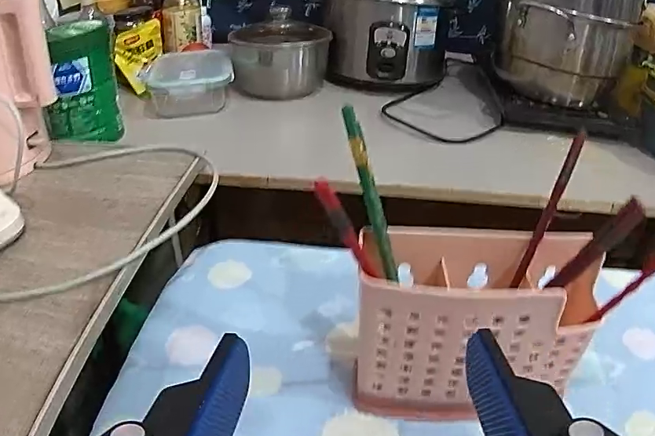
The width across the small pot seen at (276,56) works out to 178 millimetres.
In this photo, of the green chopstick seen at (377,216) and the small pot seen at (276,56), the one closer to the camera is the green chopstick.
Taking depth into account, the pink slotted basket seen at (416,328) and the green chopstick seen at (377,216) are 81 millimetres apart.
